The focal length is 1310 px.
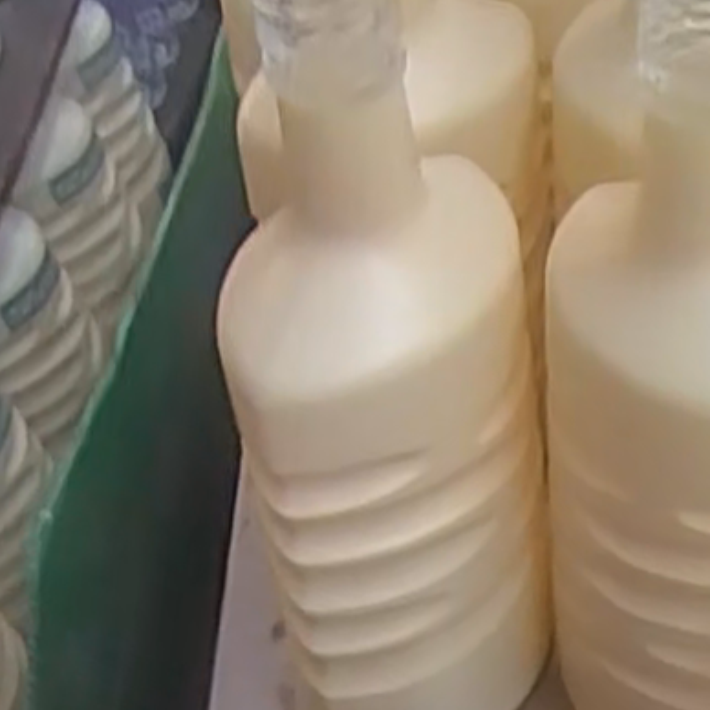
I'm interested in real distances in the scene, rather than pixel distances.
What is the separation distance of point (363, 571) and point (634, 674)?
3.35 inches

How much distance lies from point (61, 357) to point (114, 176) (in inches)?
5.38

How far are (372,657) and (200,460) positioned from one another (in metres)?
0.23

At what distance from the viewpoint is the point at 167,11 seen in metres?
1.21

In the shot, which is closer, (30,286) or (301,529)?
(301,529)

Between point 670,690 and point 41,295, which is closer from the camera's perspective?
point 670,690

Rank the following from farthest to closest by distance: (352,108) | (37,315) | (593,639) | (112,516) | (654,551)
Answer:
(37,315) > (112,516) > (593,639) > (654,551) > (352,108)

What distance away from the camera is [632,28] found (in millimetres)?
377

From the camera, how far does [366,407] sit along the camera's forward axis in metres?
0.31

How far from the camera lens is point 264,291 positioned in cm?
31.5

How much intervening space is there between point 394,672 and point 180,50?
3.083 ft

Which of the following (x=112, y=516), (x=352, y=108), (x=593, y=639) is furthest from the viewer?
(x=112, y=516)

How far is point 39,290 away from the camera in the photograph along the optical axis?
2.494 feet

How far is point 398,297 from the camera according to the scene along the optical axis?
0.31 m

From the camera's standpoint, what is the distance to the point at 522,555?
394mm

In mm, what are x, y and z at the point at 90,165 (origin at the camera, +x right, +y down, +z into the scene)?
(-159, -114, 833)

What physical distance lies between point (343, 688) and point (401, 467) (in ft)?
0.28

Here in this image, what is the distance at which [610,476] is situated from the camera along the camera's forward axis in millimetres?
320

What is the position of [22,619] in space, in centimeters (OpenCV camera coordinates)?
(-17.8, 14.3, 72.1)

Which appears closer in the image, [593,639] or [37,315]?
[593,639]

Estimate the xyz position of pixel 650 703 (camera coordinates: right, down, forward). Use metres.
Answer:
(0.085, 0.100, 0.366)

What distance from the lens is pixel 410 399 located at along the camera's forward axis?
31.5cm

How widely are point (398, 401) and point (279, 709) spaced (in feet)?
0.55
